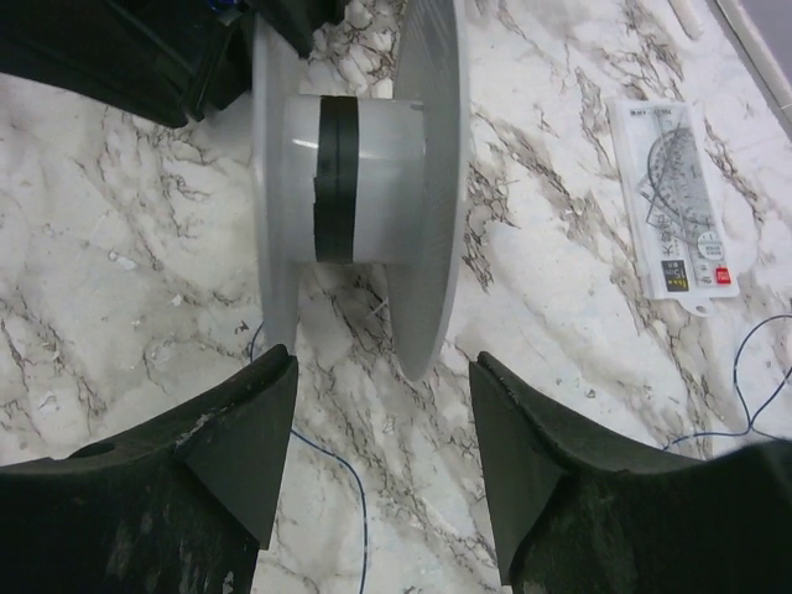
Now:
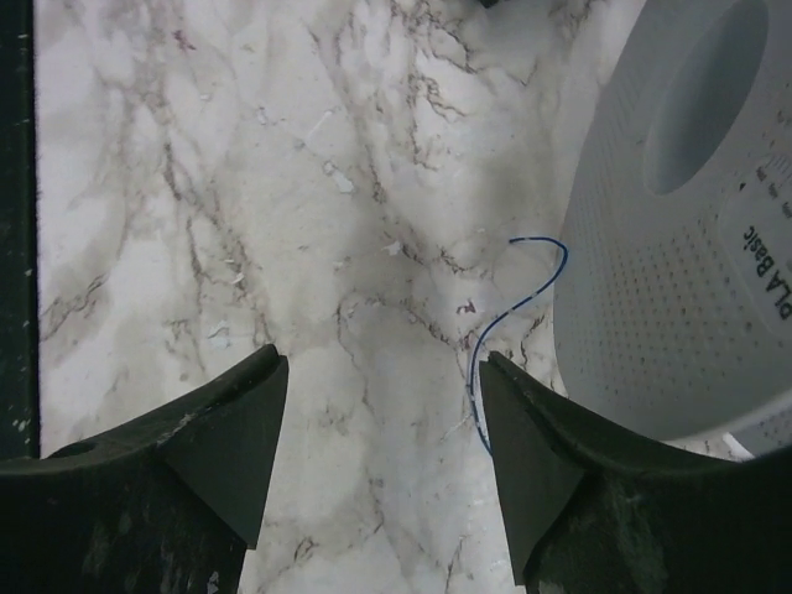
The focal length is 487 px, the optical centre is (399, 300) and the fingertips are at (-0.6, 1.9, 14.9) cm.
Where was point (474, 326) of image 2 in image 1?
[250, 338]
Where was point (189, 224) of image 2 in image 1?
[4, 325]
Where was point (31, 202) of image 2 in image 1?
out of view
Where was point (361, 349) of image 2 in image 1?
[169, 379]
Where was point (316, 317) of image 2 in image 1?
[127, 366]
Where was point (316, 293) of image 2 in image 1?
[123, 349]
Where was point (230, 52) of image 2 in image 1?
[11, 189]
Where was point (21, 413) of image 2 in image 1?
out of view
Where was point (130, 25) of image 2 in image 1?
out of view
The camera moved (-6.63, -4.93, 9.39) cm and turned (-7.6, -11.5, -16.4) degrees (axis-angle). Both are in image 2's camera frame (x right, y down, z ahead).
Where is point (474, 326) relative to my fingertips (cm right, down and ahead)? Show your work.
In image 1: (250, 338)
Lens distortion: small
Corrected for the turn = (250, 338) rotated by (7.6, 11.5, 16.4) degrees = (355, 245)
Parallax in x = 355 − 474 = -119 px
Pixels from centre = 355 − 399 = -44 px
Depth = (focal length × move right − pixels from centre × move ahead) ÷ parallax = (487 × (-6.63) − (-44) × 9.39) ÷ (-119) = (-3228.81 − (-413.16)) ÷ (-119) = -2815.65 ÷ (-119) = 23.7 cm
Right of the camera = (x − centre x) × depth ÷ focal length = (474 − 399) × 23.7 ÷ 487 = 3.6 cm
Down from the camera = (y − centre y) × depth ÷ focal length = (326 − 300) × 23.7 ÷ 487 = 1.3 cm
From the fingertips = (right, down, depth) − fingertips = (3.6, 1.3, 23.7) − (-0.6, 1.9, 14.9) = (4.2, -0.6, 8.8) cm
Would the fingertips close on that exact spot? no
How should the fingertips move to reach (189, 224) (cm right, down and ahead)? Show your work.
In image 1: (4, 325)
Lens distortion: small
Corrected for the turn = (4, 325) rotated by (7.6, 11.5, 16.4) degrees = (156, 174)
Parallax in y = 174 − 224 = -50 px
Pixels from centre = 174 − 300 = -126 px
Depth = (focal length × move down − pixels from centre × move ahead) ÷ parallax = (487 × (-4.93) − (-126) × 9.39) ÷ (-50) = (-2400.91 − (-1183.14)) ÷ (-50) = -1217.77 ÷ (-50) = 24.4 cm
Right of the camera = (x − centre x) × depth ÷ focal length = (189 − 399) × 24.4 ÷ 487 = -10.5 cm
Down from the camera = (y − centre y) × depth ÷ focal length = (224 − 300) × 24.4 ÷ 487 = -3.8 cm
From the fingertips = (right, down, depth) − fingertips = (-10.5, -3.8, 24.4) − (-0.6, 1.9, 14.9) = (-9.9, -5.7, 9.5) cm
Would the fingertips close on that exact spot? no
